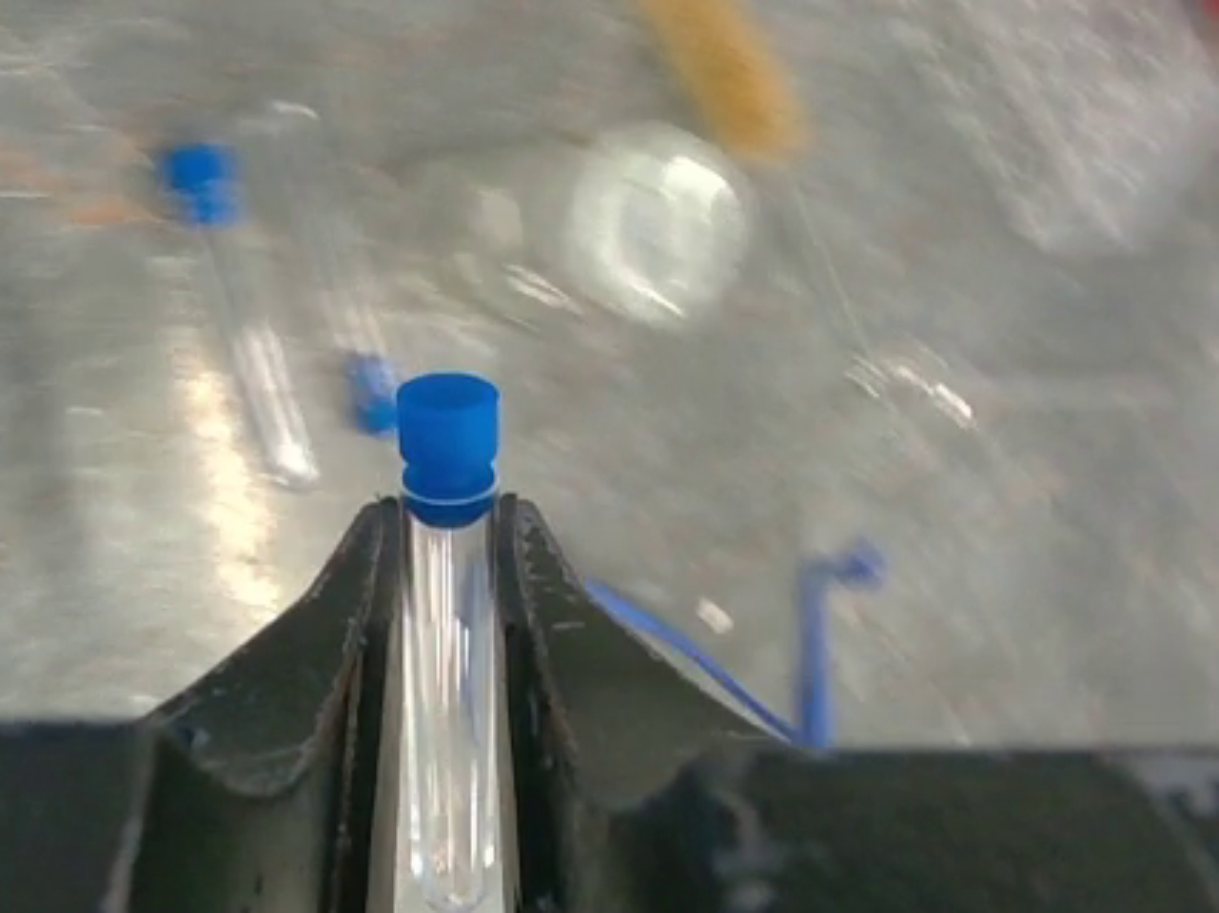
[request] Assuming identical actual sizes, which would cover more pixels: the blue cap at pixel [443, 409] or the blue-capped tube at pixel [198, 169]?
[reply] the blue cap
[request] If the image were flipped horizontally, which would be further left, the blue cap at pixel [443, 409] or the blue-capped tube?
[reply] the blue cap
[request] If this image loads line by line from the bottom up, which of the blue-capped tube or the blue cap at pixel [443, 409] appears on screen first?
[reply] the blue cap
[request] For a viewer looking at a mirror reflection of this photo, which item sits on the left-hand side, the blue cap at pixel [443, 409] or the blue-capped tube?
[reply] the blue cap
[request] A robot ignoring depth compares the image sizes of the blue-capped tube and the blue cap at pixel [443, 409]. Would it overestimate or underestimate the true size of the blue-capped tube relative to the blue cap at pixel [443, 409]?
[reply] underestimate
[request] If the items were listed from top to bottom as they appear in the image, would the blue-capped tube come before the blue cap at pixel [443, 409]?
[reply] yes
